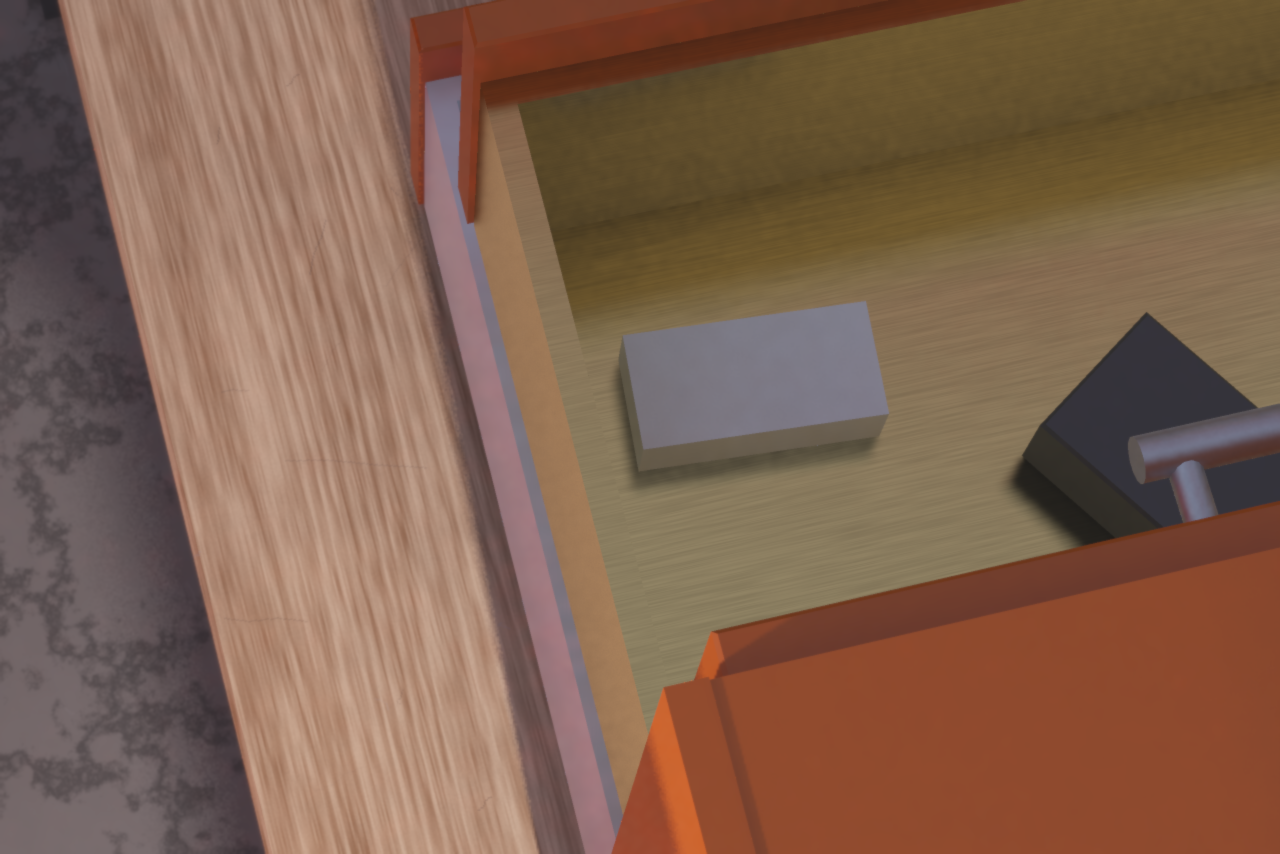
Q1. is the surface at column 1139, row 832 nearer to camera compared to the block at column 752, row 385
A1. yes

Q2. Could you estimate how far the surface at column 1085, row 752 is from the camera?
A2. Maybe 0.615 m.

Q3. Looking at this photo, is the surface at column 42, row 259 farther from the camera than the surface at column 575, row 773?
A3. yes

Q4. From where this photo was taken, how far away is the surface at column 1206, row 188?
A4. It's 0.944 m away.

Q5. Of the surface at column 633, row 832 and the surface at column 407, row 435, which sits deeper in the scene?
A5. It's the surface at column 407, row 435.

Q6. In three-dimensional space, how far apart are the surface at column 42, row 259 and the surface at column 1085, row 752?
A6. It comes to 1.478 m.

